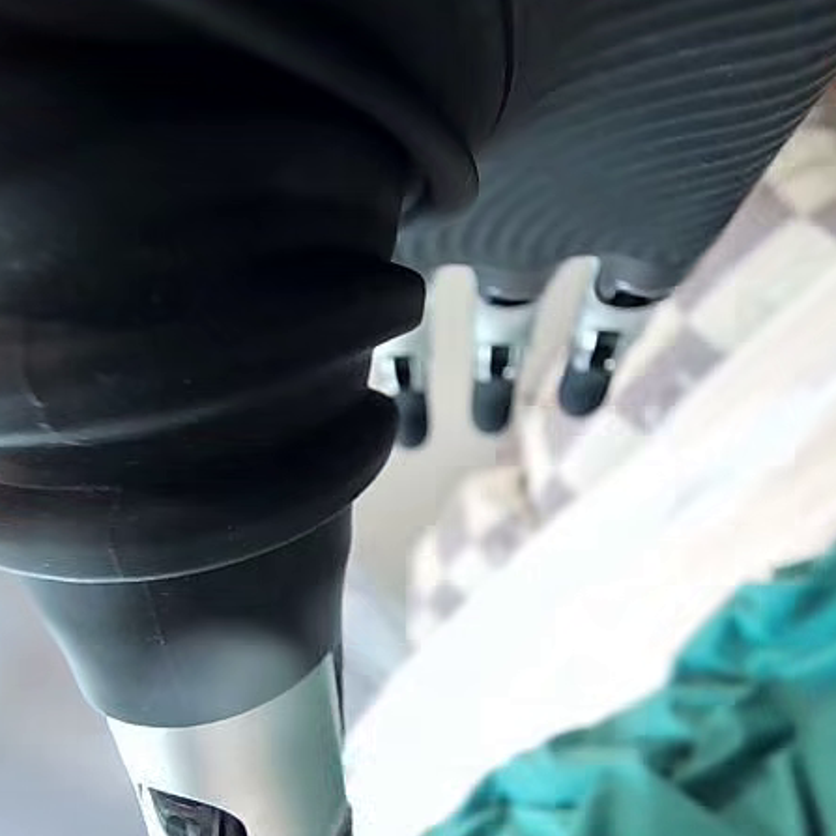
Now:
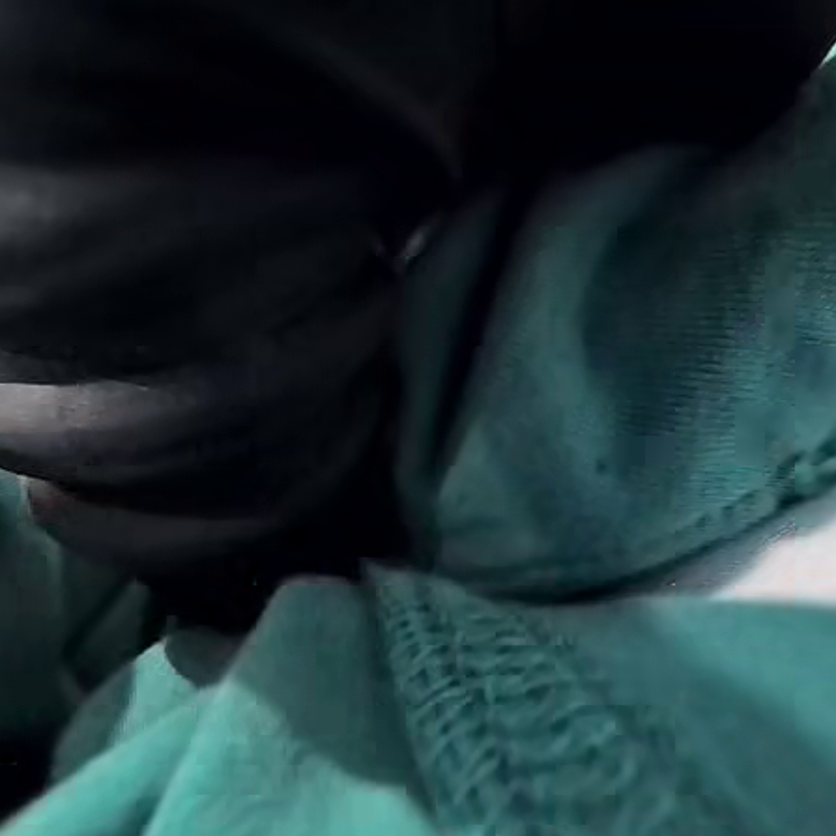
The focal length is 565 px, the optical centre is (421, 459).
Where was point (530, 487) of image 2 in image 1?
out of view
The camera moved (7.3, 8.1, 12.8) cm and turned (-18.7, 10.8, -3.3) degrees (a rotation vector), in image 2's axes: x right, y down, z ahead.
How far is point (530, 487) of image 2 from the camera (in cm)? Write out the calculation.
In image 1: out of view, so can't triangulate
Depth ≈ 7.0 cm
